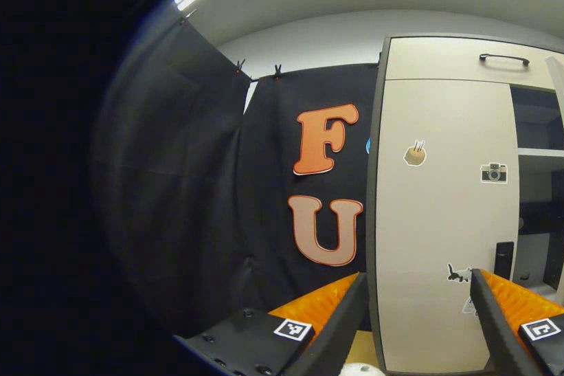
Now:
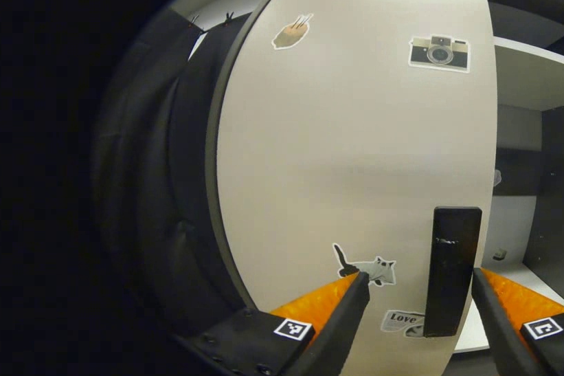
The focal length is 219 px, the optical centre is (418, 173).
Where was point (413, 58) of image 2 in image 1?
[482, 178]
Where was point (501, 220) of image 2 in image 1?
[527, 251]
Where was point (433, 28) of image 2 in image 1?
[489, 154]
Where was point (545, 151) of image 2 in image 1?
[553, 201]
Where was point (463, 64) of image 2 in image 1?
[504, 179]
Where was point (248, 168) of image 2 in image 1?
[401, 229]
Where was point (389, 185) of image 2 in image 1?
[475, 235]
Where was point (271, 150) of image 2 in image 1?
[416, 221]
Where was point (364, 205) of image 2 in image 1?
[464, 244]
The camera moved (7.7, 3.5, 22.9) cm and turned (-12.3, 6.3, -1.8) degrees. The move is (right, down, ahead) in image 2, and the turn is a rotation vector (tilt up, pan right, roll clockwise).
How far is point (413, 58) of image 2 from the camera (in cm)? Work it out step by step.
Same point in image 1: (482, 178)
Lens distortion: too large to triangulate
Depth: about 15.4 cm
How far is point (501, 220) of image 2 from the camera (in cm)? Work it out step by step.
Same point in image 1: (527, 251)
Lens distortion: too large to triangulate
Depth: about 52.0 cm
